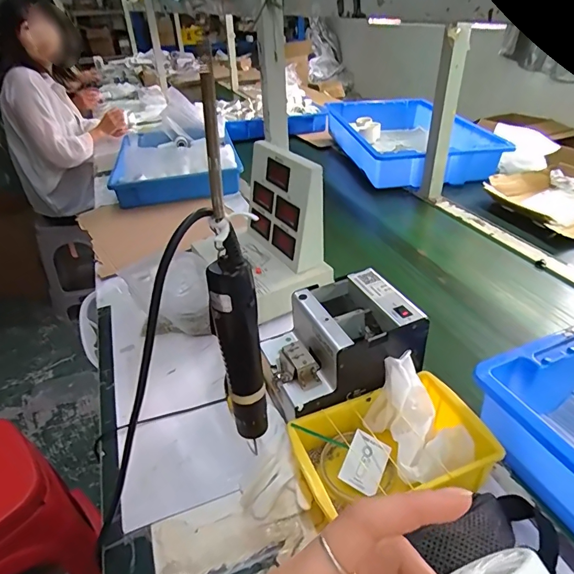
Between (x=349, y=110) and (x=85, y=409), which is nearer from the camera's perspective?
(x=85, y=409)

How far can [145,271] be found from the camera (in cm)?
84.1

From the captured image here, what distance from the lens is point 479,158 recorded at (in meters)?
1.168

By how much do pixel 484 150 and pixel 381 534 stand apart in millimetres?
1212

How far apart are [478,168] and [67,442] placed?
1.498 meters

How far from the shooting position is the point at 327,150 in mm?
1590

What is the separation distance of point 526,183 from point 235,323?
3.484 feet

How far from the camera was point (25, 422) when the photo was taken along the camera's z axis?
1390 mm

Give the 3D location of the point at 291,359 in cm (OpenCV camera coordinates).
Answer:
(0.6, 8.8, 51.1)

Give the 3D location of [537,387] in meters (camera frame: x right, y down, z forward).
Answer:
(0.303, 0.122, 0.506)

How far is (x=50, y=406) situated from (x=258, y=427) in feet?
4.318

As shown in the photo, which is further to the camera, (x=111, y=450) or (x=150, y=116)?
(x=150, y=116)

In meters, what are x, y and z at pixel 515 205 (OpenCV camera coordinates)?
(0.573, -0.205, 1.053)

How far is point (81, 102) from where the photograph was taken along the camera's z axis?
7.253 feet

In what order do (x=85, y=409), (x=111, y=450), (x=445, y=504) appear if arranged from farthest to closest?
(x=85, y=409)
(x=111, y=450)
(x=445, y=504)

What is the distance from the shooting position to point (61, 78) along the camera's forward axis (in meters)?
1.835

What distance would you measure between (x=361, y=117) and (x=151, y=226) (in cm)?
90.7

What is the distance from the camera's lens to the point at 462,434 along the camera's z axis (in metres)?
0.466

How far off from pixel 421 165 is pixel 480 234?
287 millimetres

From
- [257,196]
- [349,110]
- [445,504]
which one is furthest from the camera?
[349,110]

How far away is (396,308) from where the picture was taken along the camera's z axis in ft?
1.670

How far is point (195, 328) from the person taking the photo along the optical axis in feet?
2.302

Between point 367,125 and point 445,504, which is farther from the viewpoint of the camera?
point 367,125
